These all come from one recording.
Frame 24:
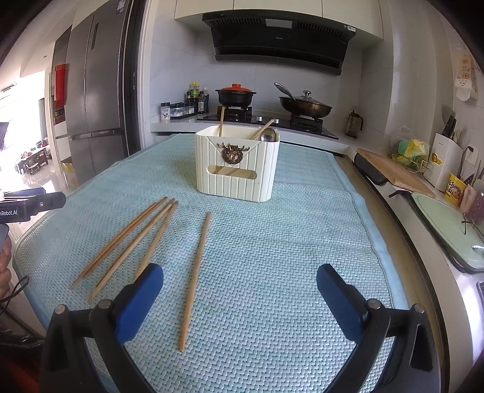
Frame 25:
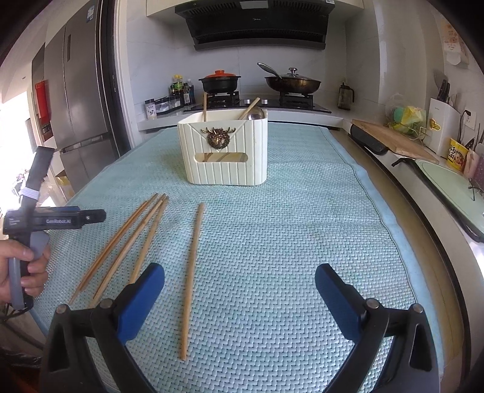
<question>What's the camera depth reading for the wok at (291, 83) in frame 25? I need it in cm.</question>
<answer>75.0 cm</answer>
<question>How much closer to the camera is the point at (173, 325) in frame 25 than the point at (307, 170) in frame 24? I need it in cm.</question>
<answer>39.4 cm</answer>
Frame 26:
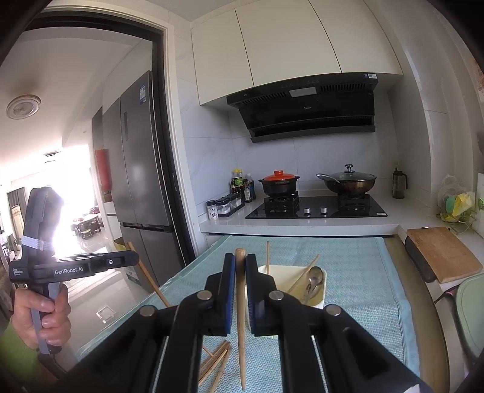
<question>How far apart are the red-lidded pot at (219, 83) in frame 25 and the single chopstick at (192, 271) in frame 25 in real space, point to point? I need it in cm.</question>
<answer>100.9 cm</answer>
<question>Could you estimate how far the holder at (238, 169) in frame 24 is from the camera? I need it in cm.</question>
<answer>34.0 cm</answer>
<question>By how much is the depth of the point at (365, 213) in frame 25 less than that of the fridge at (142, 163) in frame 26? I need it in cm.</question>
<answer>79.9 cm</answer>
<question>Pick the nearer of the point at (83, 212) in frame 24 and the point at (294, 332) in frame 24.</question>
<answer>The point at (294, 332) in frame 24</answer>
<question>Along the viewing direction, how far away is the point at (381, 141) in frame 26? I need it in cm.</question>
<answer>92.4 cm</answer>
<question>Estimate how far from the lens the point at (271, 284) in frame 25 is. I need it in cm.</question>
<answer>18.9 cm</answer>
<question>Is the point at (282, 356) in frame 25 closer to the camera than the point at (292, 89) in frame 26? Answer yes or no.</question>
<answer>Yes</answer>
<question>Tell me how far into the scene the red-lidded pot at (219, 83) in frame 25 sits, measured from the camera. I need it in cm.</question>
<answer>85.4 cm</answer>
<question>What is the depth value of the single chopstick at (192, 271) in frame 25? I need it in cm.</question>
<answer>20.1 cm</answer>
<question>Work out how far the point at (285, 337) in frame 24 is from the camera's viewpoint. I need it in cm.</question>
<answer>15.8 cm</answer>
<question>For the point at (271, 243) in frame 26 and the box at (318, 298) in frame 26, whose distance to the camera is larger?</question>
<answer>The point at (271, 243) in frame 26</answer>
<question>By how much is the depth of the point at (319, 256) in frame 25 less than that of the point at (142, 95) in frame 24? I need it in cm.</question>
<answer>51.1 cm</answer>
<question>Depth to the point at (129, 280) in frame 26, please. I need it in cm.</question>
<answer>194.9 cm</answer>
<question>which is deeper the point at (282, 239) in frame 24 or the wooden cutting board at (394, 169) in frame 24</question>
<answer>The wooden cutting board at (394, 169) in frame 24</answer>
